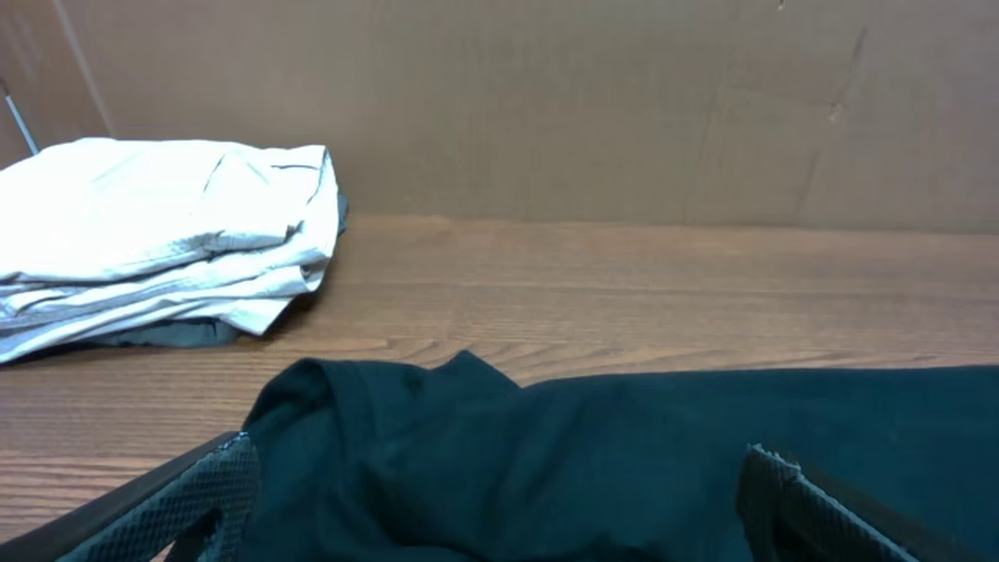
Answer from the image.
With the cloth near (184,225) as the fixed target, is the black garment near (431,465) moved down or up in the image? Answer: Up.
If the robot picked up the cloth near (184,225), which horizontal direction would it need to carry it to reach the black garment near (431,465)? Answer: Right.
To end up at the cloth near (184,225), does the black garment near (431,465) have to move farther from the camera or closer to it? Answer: Farther.
